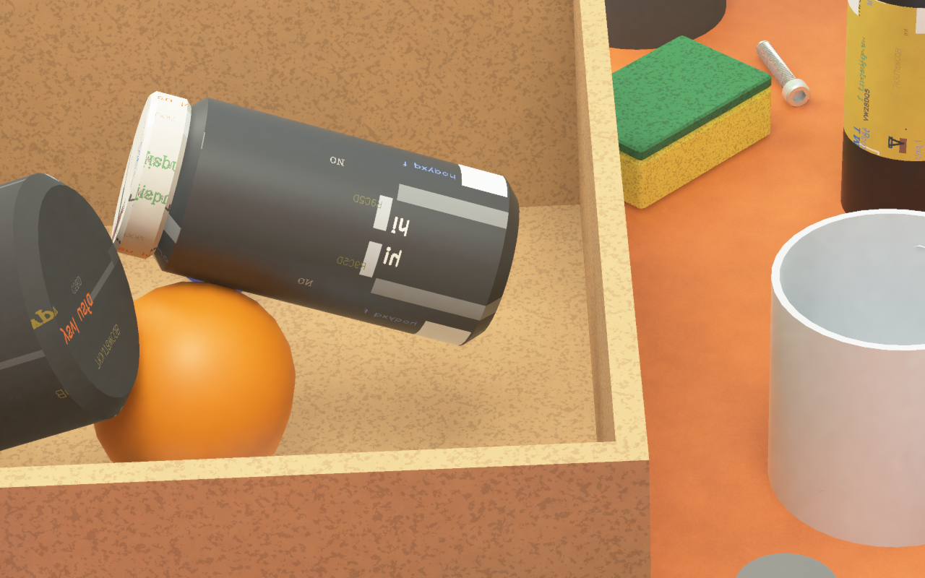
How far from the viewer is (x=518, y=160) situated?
1.163 m

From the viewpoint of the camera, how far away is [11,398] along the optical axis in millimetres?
864

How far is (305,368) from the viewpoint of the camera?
1087 mm

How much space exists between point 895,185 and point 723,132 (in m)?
0.095

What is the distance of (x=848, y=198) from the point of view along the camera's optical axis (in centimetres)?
115.9

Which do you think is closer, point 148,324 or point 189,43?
point 148,324

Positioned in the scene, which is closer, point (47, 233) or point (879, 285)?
point (47, 233)

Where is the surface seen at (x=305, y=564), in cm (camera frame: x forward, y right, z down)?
(78.4, -4.7, 8.3)

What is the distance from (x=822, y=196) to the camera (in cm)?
117.7

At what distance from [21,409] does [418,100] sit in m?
0.329

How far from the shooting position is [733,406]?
105.5cm

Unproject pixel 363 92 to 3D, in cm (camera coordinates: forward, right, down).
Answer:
(114.3, -4.3, -8.6)

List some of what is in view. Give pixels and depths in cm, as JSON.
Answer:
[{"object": "bolt", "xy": [784, 76], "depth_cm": 124.7}]

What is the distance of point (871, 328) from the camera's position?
1030mm

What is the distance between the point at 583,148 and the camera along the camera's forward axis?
1042 millimetres

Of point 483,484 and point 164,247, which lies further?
point 164,247

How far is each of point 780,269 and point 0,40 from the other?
36.8 cm

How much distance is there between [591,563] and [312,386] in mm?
312
